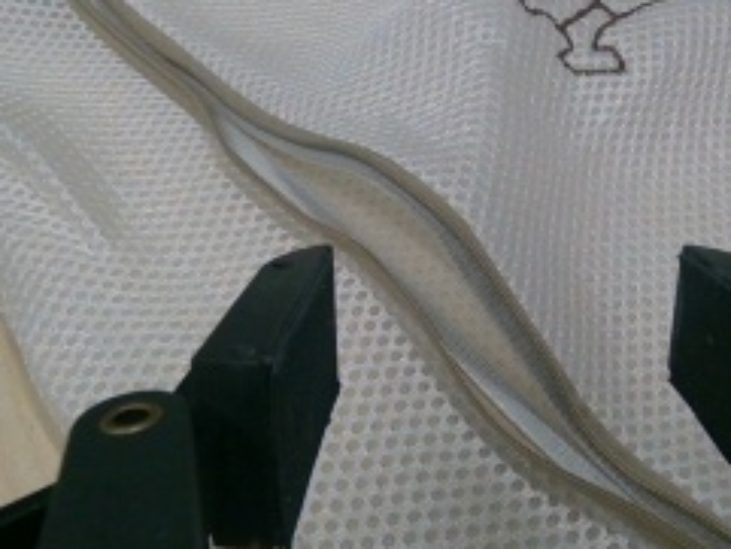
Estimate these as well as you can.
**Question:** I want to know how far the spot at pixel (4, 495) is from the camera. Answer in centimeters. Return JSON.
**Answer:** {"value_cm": 15.6}

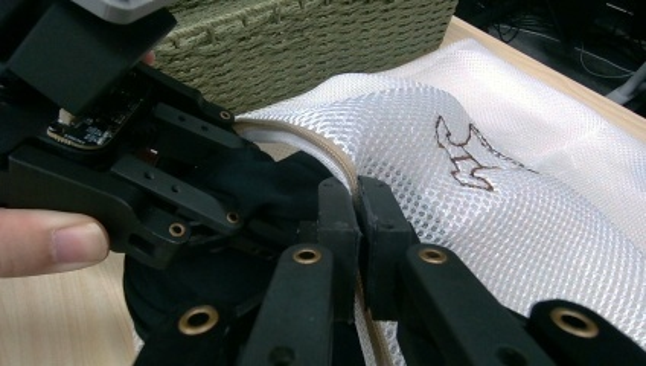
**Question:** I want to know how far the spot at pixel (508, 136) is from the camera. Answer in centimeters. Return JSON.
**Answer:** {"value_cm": 33.1}

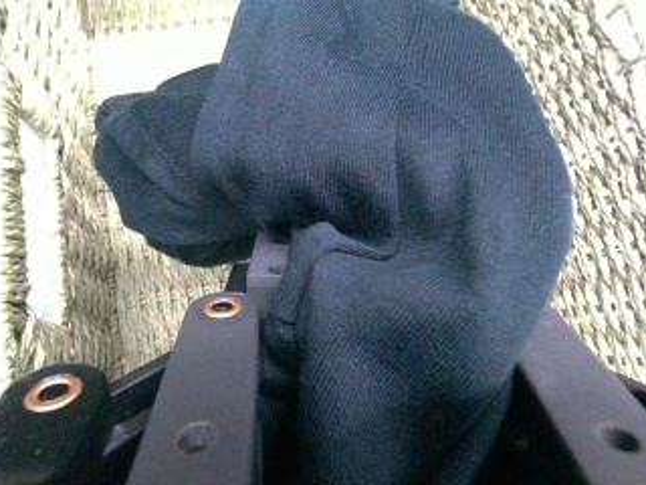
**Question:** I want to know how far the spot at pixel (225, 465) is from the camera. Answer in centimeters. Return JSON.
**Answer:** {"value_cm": 4.9}

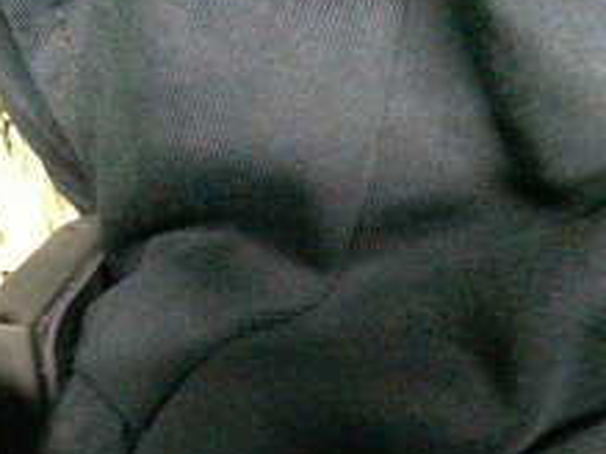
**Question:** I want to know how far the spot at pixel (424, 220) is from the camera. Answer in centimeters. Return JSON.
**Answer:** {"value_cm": 7.3}

